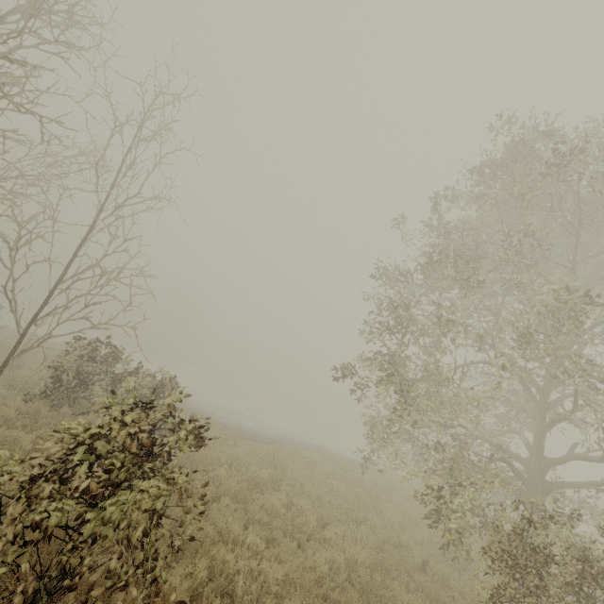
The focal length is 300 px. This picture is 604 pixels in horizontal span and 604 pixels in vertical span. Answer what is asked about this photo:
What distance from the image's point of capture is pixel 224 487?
313 inches

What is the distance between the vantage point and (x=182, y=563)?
16.1 ft

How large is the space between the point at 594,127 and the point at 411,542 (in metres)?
14.8

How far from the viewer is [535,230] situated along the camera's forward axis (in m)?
8.12

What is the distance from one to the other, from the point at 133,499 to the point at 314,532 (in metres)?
5.73

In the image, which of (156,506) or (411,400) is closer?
(156,506)

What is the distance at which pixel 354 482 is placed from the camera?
12.3 meters

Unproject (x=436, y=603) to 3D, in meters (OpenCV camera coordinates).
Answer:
(2.78, 6.24, 6.25)

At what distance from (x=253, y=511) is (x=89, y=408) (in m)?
4.98

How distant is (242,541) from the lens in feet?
20.8

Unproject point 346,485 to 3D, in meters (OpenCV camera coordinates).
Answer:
(1.81, 7.42, 12.20)

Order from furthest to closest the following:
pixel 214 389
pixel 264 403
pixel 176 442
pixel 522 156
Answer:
pixel 264 403
pixel 214 389
pixel 522 156
pixel 176 442

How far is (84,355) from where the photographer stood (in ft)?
34.4

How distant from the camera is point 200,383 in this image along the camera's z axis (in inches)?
1361

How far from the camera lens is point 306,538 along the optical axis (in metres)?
7.38

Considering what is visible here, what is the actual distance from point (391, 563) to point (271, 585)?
330cm

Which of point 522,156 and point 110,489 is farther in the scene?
point 522,156

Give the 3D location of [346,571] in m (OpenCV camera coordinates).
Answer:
(0.92, 5.52, 6.18)

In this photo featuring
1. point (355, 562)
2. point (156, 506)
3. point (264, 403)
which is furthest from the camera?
point (264, 403)

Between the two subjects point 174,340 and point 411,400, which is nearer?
point 411,400
